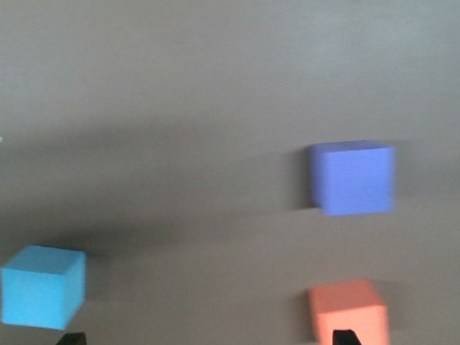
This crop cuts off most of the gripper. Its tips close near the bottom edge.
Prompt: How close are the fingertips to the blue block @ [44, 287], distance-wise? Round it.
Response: 0.30 m

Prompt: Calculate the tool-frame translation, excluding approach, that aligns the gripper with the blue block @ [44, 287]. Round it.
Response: left by 0.18 m and down by 0.07 m

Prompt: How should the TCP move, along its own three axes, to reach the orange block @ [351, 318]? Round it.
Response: right by 0.13 m, down by 0.10 m and forward by 0.24 m

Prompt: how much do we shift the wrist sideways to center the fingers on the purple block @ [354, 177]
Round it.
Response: right by 0.12 m

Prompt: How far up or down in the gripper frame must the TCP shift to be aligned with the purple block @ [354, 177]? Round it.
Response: up by 0.04 m

